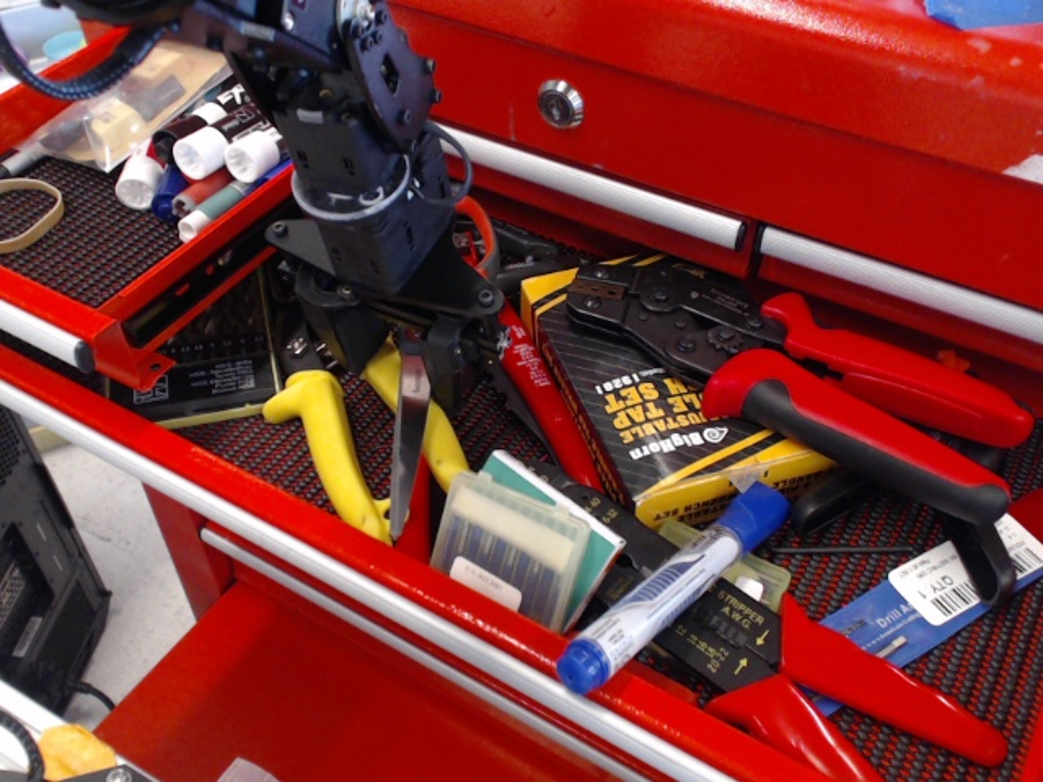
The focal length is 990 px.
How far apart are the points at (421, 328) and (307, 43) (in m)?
0.141
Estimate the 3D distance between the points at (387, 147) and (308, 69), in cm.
5.0
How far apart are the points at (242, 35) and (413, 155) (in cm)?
10.1
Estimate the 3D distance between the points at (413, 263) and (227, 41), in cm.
12.1
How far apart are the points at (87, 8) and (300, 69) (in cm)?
7.0
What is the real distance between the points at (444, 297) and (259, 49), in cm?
12.1
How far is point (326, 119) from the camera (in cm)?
29.6
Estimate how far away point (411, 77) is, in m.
0.308
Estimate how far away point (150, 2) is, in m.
0.205
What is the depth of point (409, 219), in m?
0.344
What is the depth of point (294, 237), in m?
0.379
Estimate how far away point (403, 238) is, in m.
0.344
